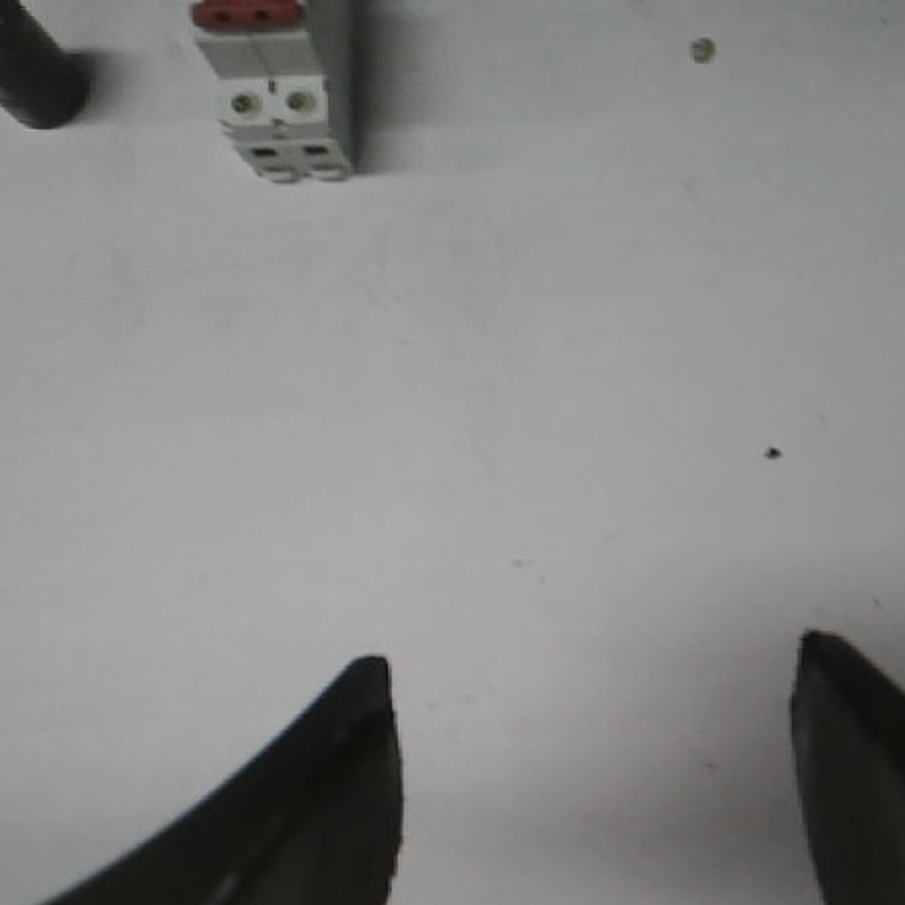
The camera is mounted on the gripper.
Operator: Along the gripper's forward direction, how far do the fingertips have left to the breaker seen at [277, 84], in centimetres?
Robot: Approx. 24.7 cm.
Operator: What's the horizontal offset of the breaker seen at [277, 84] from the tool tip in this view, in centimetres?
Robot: My estimate is 10.6 cm left.
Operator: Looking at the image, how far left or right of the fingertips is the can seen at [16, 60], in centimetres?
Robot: 19.6 cm left to line up with the can seen at [16, 60].
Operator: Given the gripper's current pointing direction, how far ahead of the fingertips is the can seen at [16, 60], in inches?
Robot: Still 10.1 in.
